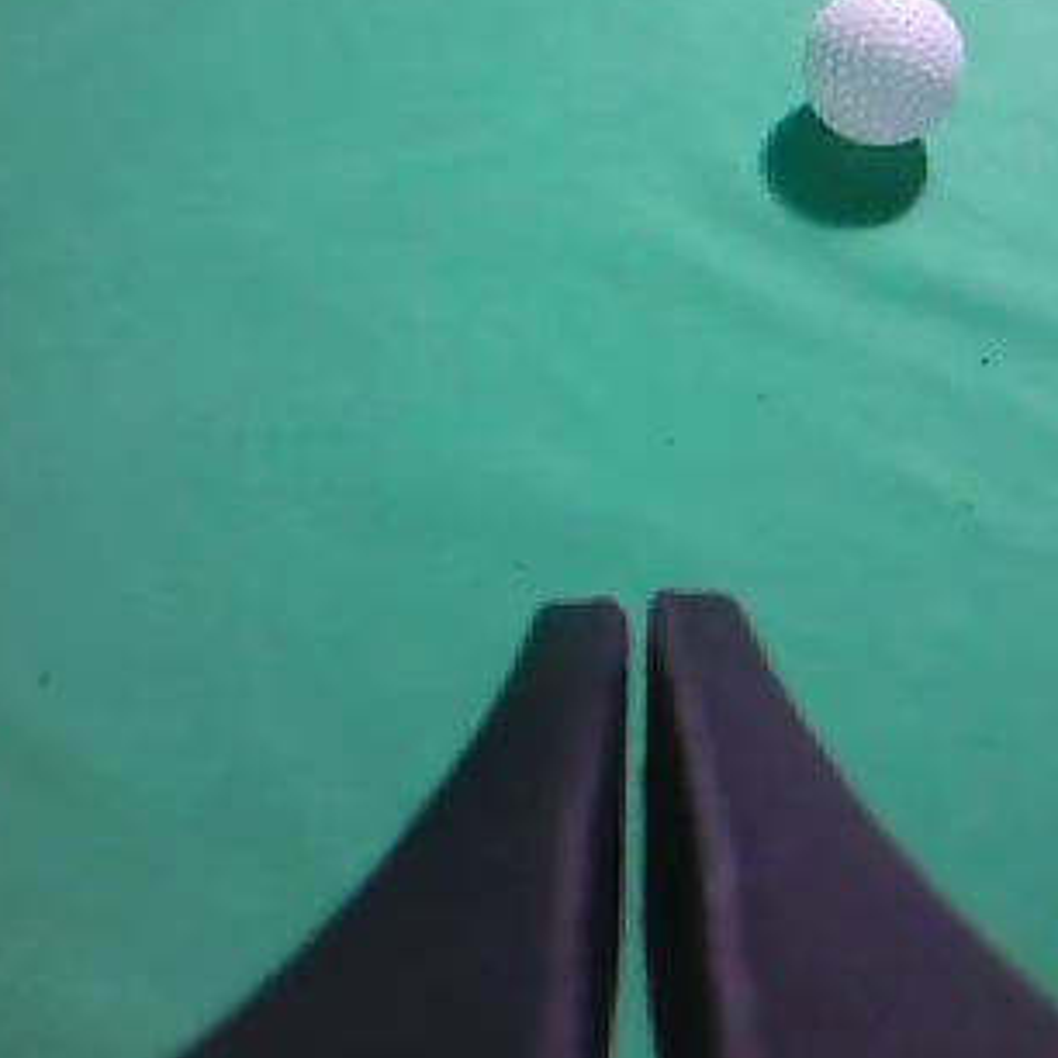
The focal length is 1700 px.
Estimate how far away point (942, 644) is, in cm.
33.8
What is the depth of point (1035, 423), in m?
0.378
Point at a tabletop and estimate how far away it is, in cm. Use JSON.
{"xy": [202, 25], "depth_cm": 44.6}
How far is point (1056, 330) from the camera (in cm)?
39.7
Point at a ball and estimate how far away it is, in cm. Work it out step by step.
Location: (883, 60)
Edge pixels: (803, 65), (966, 65)
Apparent size = 966 − 803 = 163 px
Physical size ≈ 3.9 cm
Distance from the camera = focal length × physical size / apparent size = 1700 × 3.9 / 163 = 40.7 cm
